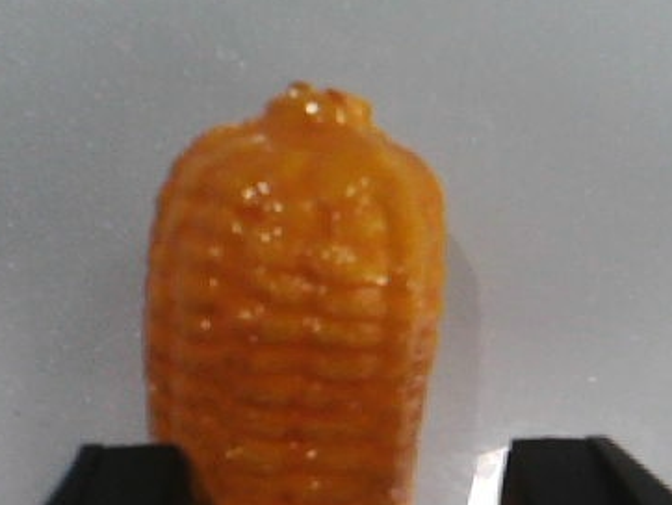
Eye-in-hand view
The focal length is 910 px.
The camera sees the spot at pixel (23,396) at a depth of 0.163 m.
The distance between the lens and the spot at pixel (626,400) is 0.156 m.
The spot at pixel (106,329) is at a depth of 0.161 m.
